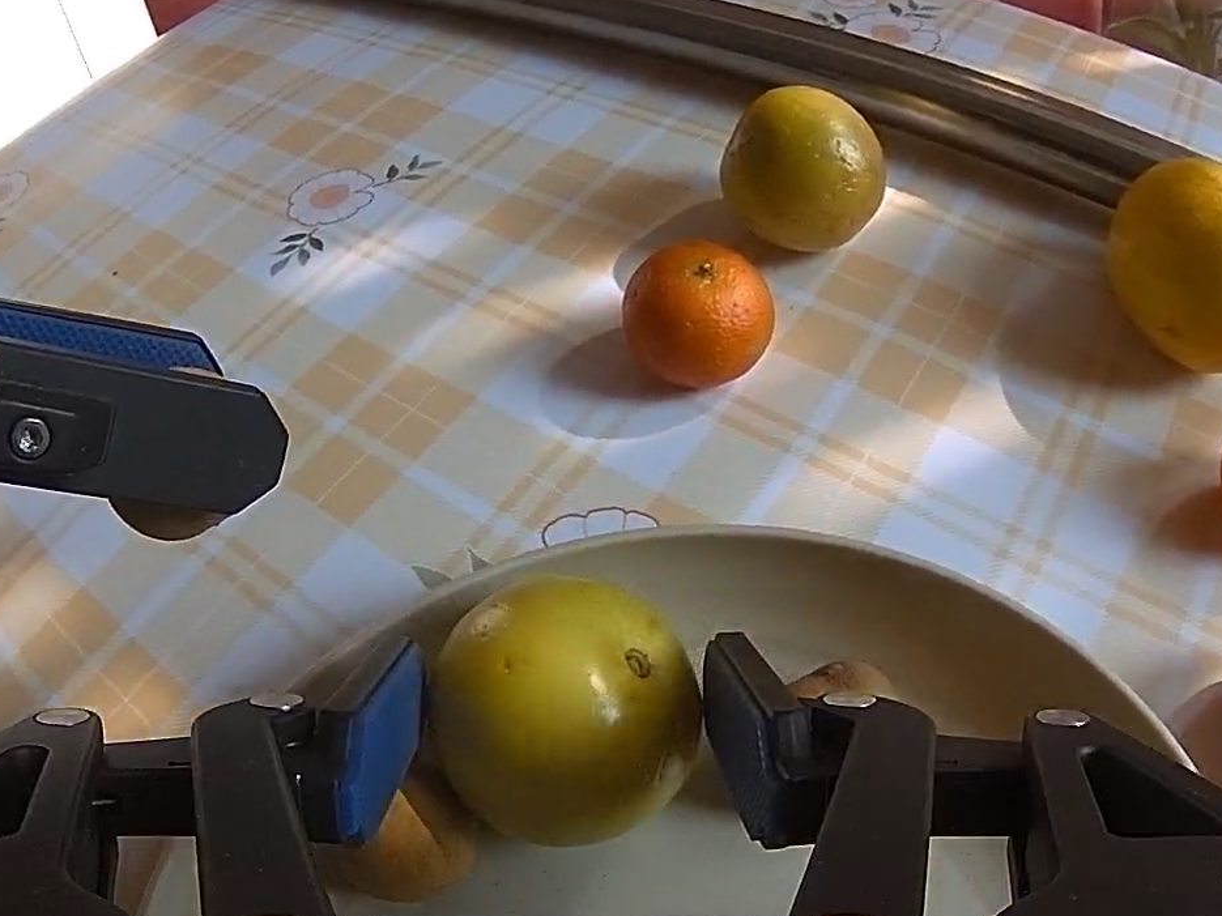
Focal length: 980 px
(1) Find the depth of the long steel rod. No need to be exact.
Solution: approximately 32 centimetres
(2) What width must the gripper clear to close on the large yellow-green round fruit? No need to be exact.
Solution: approximately 4 centimetres
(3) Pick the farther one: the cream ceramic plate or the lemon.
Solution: the lemon
